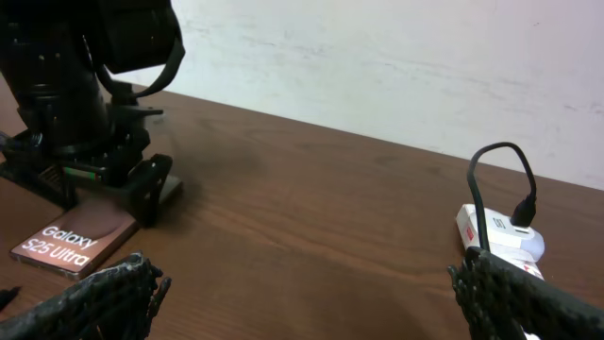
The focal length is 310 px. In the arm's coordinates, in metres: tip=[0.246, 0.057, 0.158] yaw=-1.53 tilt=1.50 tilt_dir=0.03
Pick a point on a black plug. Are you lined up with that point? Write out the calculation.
Black plug: pixel (525, 212)
Spot straight below the gripper: below the image
Offset right in the image ≈ 0.239 m
Offset up in the image ≈ 0.183 m
Image right, in the arm's axes = (cos(yaw), sin(yaw)) = (cos(-1.53), sin(-1.53)) = (0.041, -0.999)
Image up, in the arm's axes = (-sin(yaw), cos(yaw)) = (0.999, 0.041)
Move = offset right * image right + offset up * image up = 0.239 * (0.041, -0.999) + 0.183 * (0.999, 0.041) = (0.193, -0.231) m
Goal = tip + move = (0.246, 0.057) + (0.193, -0.231) = (0.439, -0.174) m
Length of the move = sqrt(0.193^2 + (-0.231)^2) = 0.301 m
Lined up (within 0.02 m)? 0.301 >= 0.02, so no
